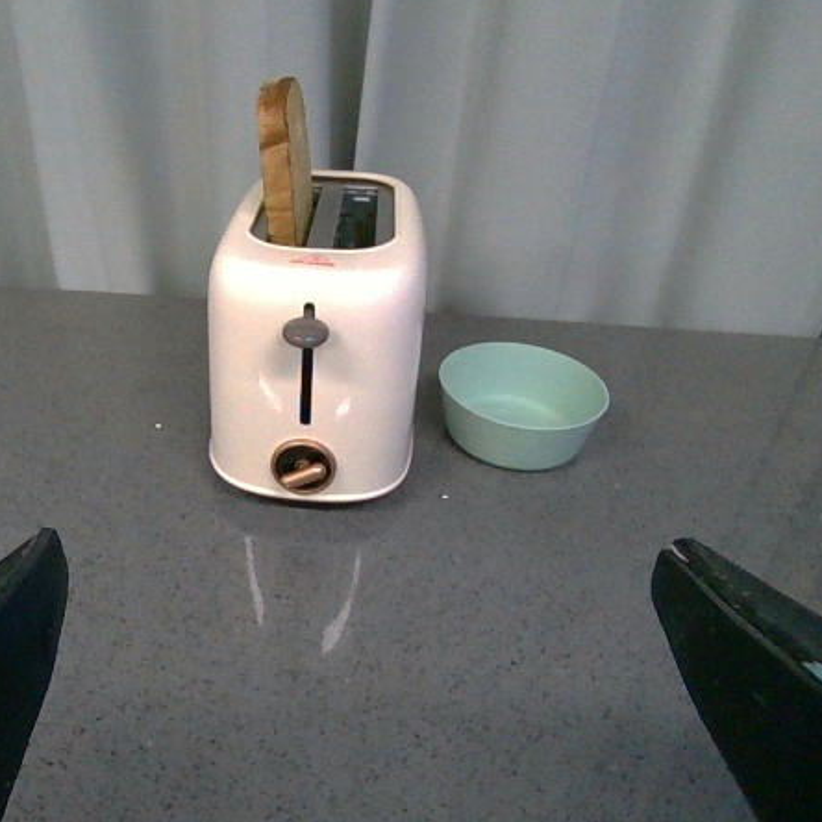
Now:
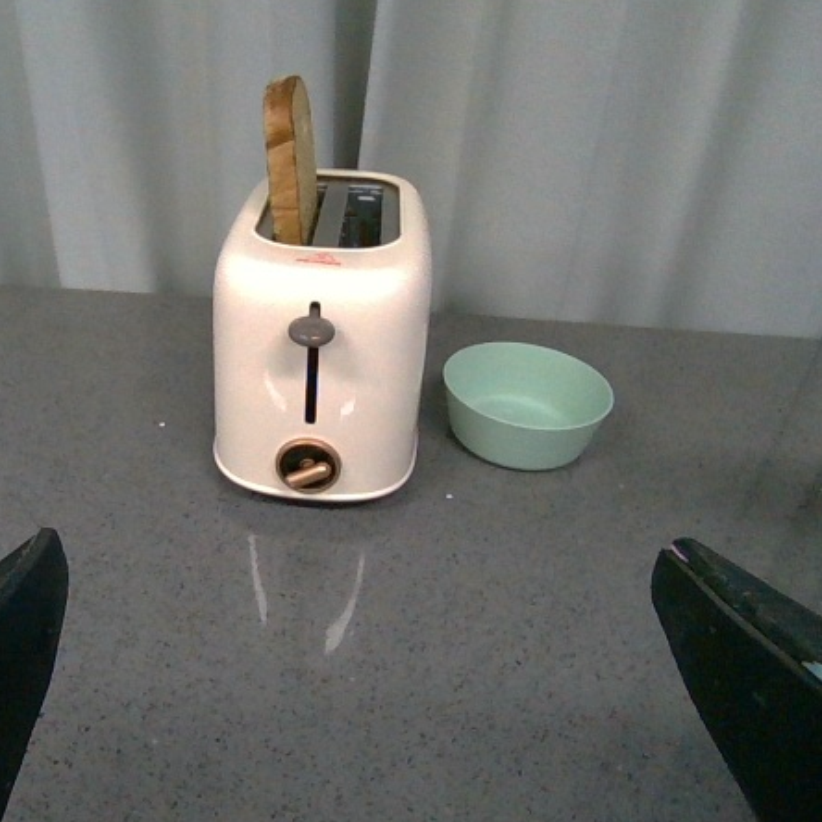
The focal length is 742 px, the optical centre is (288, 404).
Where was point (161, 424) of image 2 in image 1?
[158, 426]
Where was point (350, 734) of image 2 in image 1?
[345, 734]
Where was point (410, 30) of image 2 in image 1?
[405, 31]
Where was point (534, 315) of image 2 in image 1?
[530, 315]
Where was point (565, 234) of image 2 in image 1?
[561, 234]
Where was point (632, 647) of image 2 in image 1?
[627, 646]
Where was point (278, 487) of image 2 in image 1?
[274, 488]
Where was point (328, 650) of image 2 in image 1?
[323, 651]
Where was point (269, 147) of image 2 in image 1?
[263, 148]
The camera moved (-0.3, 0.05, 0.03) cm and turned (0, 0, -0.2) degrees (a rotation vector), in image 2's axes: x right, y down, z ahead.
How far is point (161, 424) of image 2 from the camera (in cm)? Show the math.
Match in image 1: (158, 426)
Lens distortion: small
Without the rotation = (158, 426) rotated by (0, 0, 0.2) degrees = (158, 426)
Disparity in x = 158 - 161 = -3 px, too small to triangulate
Depth by eye ≈ 55.8 cm
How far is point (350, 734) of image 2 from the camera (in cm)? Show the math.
Match in image 1: (345, 734)
Lens distortion: small
Without the rotation = (345, 734) rotated by (0, 0, 0.2) degrees = (344, 734)
Disparity in x = 344 - 350 = -6 px, too small to triangulate
Depth by eye ≈ 34.0 cm
